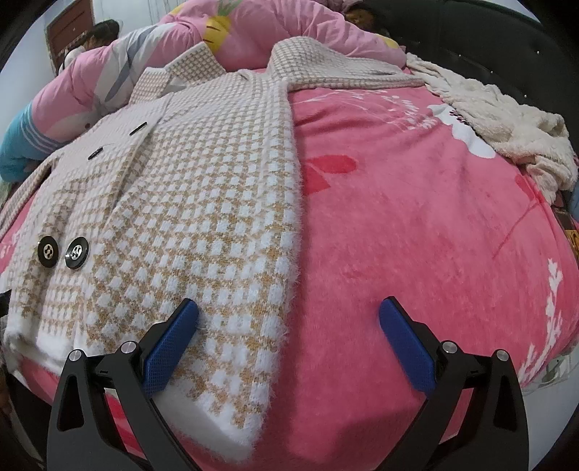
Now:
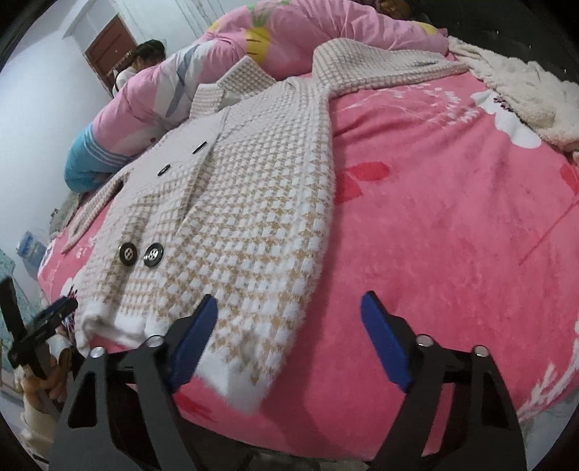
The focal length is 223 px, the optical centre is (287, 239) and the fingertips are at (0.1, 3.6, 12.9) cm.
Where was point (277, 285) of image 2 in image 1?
[245, 294]
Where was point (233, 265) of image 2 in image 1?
[181, 269]
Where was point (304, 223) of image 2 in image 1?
[271, 215]
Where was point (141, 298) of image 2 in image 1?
[63, 312]
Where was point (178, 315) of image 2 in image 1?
[113, 337]
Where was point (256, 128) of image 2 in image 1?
[203, 113]
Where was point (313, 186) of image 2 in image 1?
[278, 172]
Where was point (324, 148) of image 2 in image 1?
[287, 134]
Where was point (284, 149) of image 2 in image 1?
[237, 134]
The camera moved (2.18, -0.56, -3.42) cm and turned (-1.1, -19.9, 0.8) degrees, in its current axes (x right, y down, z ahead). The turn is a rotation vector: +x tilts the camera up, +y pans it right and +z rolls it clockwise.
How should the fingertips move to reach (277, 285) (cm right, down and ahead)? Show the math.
Same point in image 1: (245, 294)
Lens distortion: small
Without the rotation = (245, 294) rotated by (1.1, 19.9, -0.8) degrees = (324, 289)
Disparity in x = 324 - 277 = 47 px
Pixels from centre = 324 - 287 = 37 px
Depth = (focal length * move right - pixels from centre * move ahead) / disparity = (223 * 2.18 - 37 * (-3.42)) / 47 = (486.14 - (-126.54)) / 47 = 612.68 / 47 = 13.0 cm
Right of the camera = (x - centre x) * depth / focal length = (277 - 287) * 13.0 / 223 = -0.6 cm
Down from the camera = (y - centre y) * depth / focal length = (285 - 239) * 13.0 / 223 = 2.7 cm
Offset = (right, down, depth) - fingertips = (-0.6, 2.7, 13.0) - (0.1, 3.6, 12.9) = (-0.7, -0.9, 0.1) cm
Between the fingers? yes
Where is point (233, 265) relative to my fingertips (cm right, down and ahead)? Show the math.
Same point in image 1: (181, 269)
Lens distortion: too large to triangulate
Estimated depth: about 15.9 cm
Right of the camera = (x - centre x) * depth / focal length = (233 - 287) * 15.9 / 223 = -3.9 cm
Down from the camera = (y - centre y) * depth / focal length = (265 - 239) * 15.9 / 223 = 1.9 cm
Offset = (right, down, depth) - fingertips = (-3.9, 1.9, 15.9) - (0.1, 3.6, 12.9) = (-4.0, -1.7, 3.0) cm
Between the fingers? no
